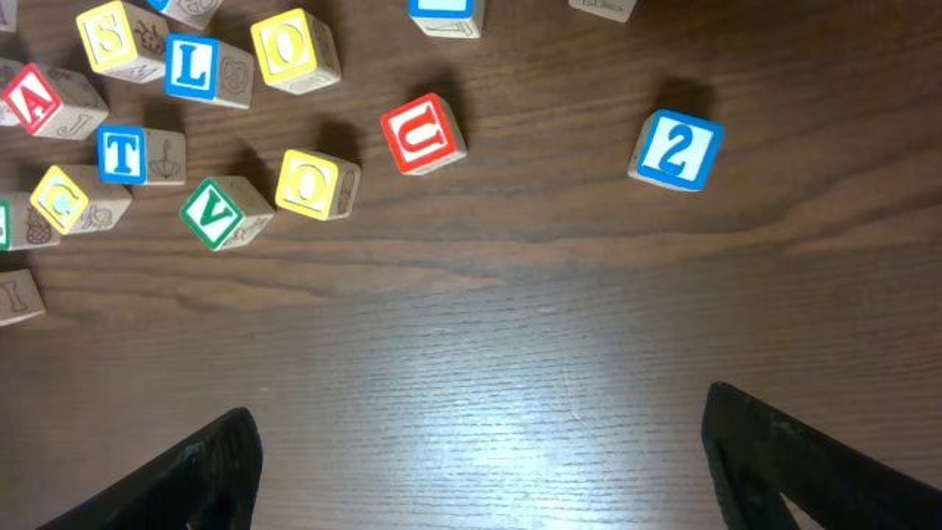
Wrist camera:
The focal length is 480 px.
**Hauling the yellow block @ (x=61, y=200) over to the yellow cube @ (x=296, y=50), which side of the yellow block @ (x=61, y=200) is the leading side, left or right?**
Right

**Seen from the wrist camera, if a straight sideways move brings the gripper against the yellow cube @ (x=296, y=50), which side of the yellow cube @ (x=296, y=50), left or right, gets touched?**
Right

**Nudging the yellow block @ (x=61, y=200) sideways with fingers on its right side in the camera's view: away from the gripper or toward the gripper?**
Away from the gripper

